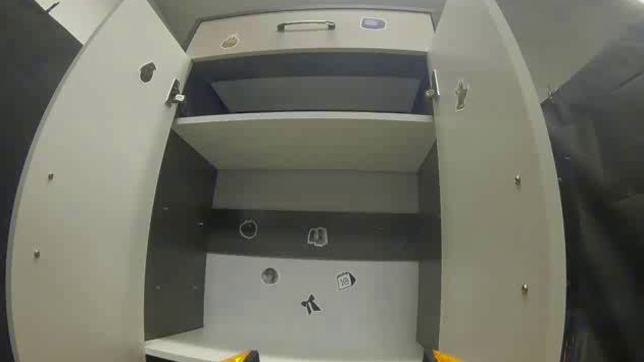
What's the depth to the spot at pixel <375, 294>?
around 68.9 centimetres
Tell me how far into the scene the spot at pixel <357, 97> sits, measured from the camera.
around 74.8 centimetres
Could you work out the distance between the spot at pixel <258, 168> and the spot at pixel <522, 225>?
around 67.0 centimetres
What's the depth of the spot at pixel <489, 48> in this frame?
around 29.5 centimetres
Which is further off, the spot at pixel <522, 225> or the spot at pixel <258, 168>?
the spot at pixel <258, 168>
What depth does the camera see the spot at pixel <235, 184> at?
around 81.0 centimetres
